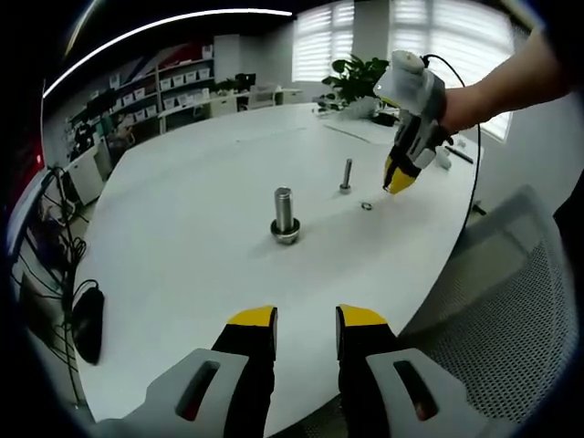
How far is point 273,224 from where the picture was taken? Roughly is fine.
Its depth is about 24 cm.

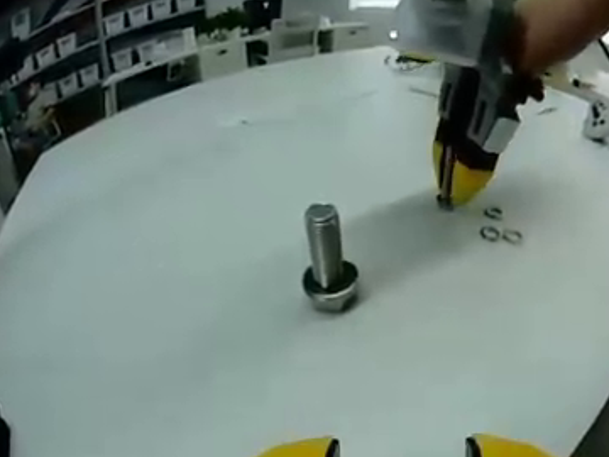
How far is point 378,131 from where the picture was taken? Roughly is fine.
Its depth is about 47 cm.

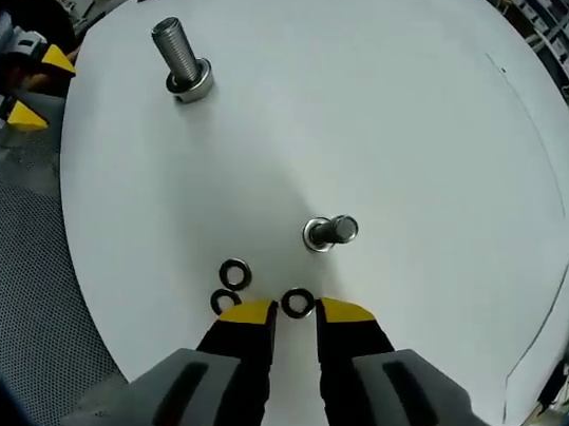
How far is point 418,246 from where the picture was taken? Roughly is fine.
Its depth is about 13 cm.

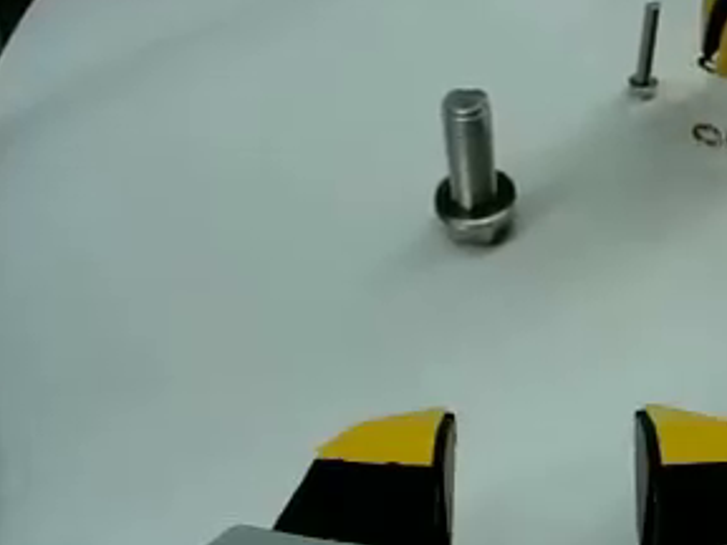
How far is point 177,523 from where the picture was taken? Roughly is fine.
Its depth is about 19 cm.

